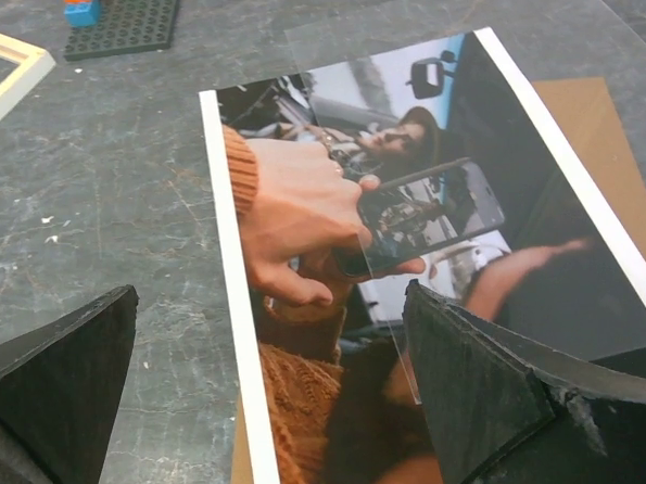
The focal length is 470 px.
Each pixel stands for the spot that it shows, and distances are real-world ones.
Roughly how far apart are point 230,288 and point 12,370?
290 mm

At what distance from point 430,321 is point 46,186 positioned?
43.5 cm

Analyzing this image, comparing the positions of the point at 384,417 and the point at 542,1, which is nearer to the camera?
the point at 384,417

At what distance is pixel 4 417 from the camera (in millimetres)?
71

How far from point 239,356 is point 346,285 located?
96 mm

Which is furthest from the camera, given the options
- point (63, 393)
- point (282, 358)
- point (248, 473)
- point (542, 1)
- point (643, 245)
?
point (542, 1)

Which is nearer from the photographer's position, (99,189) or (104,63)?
(99,189)

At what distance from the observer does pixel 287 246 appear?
37.9cm

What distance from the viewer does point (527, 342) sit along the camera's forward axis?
0.100 m

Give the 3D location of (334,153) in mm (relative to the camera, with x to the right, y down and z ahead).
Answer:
(10, -78, 419)

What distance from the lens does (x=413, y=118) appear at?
431 millimetres

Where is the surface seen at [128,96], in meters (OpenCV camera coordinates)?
(-0.208, -0.157, 0.483)

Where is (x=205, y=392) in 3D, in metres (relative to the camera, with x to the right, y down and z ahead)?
(-0.085, 0.109, 0.331)

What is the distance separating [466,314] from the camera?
0.118 metres

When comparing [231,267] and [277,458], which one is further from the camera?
[231,267]

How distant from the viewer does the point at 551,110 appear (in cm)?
42.5

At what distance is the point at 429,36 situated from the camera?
0.487 m

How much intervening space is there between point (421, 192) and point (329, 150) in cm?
8.9

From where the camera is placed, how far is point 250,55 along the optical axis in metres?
0.497

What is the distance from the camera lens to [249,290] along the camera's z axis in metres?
0.363

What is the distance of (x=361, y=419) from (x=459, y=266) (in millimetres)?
134

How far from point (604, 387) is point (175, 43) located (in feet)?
1.804

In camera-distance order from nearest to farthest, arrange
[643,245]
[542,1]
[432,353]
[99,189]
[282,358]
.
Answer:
[432,353] < [282,358] < [643,245] < [99,189] < [542,1]
